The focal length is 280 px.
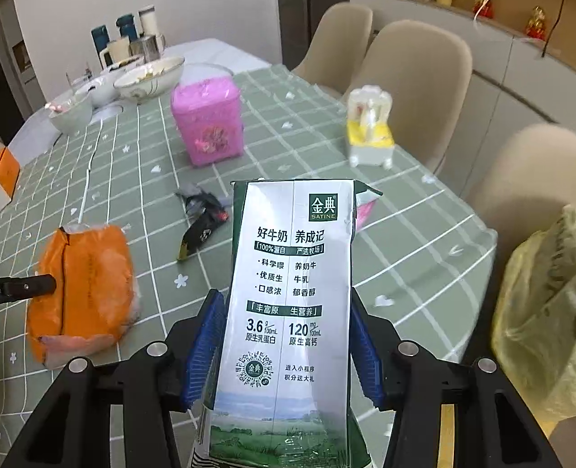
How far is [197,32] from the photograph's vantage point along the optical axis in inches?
58.45

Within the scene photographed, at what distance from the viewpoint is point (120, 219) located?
291 millimetres

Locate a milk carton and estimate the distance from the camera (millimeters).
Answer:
[292,297], 109 millimeters

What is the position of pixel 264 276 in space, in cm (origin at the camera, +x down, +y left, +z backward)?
(1.7, 1.0, -11.3)

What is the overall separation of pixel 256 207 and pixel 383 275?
15.4 centimetres

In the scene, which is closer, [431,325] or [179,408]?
[179,408]

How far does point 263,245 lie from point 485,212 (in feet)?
1.043

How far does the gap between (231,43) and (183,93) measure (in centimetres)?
184.0

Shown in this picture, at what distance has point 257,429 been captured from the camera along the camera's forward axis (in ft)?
0.269

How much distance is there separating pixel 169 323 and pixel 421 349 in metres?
0.202

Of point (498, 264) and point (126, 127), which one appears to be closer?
point (498, 264)

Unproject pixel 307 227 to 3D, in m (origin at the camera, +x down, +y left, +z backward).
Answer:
(-0.003, -0.008, -0.120)

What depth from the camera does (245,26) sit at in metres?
1.582

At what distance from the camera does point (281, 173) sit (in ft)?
1.065

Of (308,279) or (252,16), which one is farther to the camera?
(252,16)

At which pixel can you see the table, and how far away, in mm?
[416,247], 250 mm

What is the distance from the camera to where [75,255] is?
8.59 inches

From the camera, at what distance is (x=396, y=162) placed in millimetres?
333

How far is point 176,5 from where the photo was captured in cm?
127.1

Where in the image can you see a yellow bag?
[571, 315]
